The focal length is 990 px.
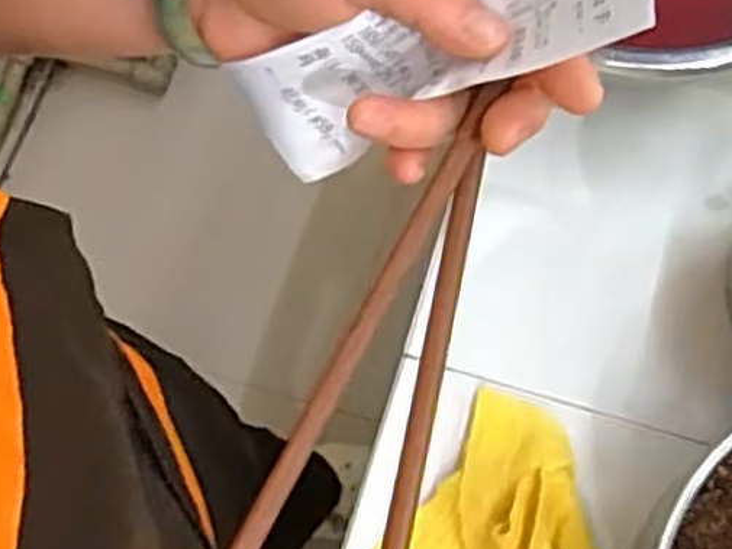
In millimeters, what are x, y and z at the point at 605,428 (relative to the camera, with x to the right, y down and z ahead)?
(132, 83, 546)

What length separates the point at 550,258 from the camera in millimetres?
568

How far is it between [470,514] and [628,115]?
247mm

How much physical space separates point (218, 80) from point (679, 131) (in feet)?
3.15

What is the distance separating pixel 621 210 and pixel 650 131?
0.05 m

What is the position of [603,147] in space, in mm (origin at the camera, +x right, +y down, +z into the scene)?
(143, -76, 575)

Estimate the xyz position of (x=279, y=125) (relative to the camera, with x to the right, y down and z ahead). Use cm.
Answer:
(-2.9, -5.2, 34.4)

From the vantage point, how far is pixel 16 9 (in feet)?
1.13

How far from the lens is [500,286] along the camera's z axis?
0.56 meters

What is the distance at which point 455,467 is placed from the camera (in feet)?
1.75

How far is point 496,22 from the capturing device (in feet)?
0.95

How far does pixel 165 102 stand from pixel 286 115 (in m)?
1.14

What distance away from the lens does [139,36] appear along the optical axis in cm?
34.9

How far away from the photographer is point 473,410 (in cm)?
54.3

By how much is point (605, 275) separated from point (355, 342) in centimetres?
28.7

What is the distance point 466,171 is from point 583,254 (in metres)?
0.27

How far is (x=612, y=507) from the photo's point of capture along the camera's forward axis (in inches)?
21.26

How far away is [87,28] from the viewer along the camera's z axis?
348mm
